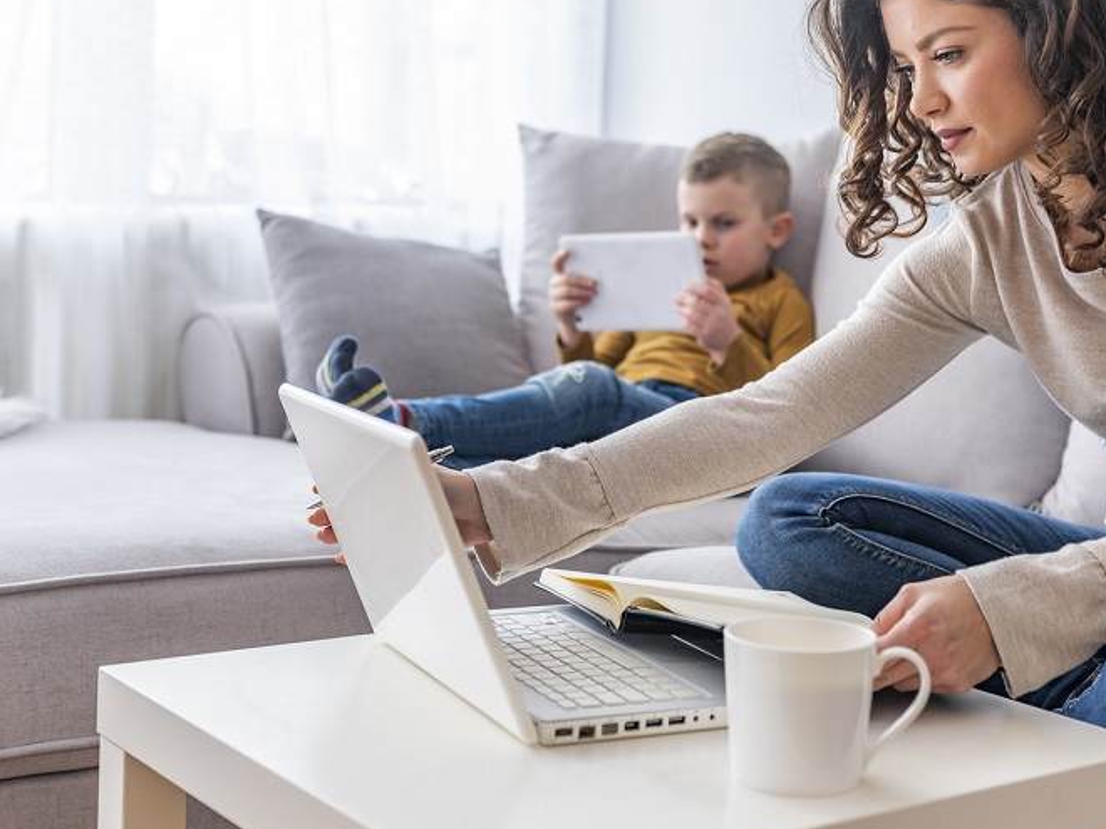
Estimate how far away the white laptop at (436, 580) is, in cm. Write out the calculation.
Edge pixels: (280, 394), (726, 724)
Physical size ≈ 32.3 cm
Size in pixels = √((726 − 280)² + (724 − 394)²) = 555 px
Focal length ≈ 1650 px
Depth = focal length × physical size / size in pixels = 1650 × 32.3 / 555 = 96.0 cm
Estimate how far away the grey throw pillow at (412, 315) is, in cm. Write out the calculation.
Edge pixels: (273, 302), (520, 327)
Physical size ≈ 34.1 cm
Size in pixels = √((520 − 273)² + (327 − 302)²) = 248 px
Depth = focal length × physical size / size in pixels = 1650 × 34.1 / 248 = 226.9 cm
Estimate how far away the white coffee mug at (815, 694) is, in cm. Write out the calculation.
Edge pixels: (725, 689), (931, 689)
Physical size ≈ 10.2 cm
Size in pixels = 931 − 725 = 206 px
Depth = focal length × physical size / size in pixels = 1650 × 10.2 / 206 = 81.7 cm
